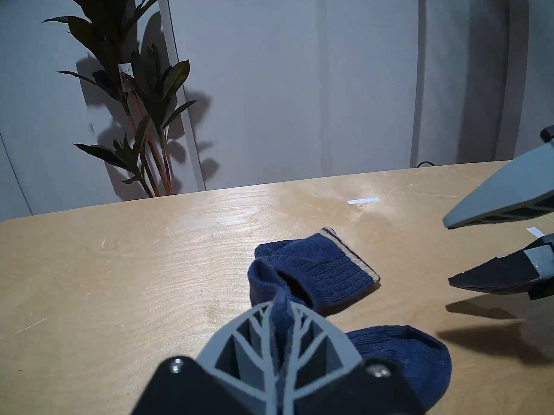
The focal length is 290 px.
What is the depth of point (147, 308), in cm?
25.4
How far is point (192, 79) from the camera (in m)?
1.57
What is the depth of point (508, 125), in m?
1.75
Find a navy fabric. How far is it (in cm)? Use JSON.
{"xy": [422, 356], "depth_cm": 17.8}
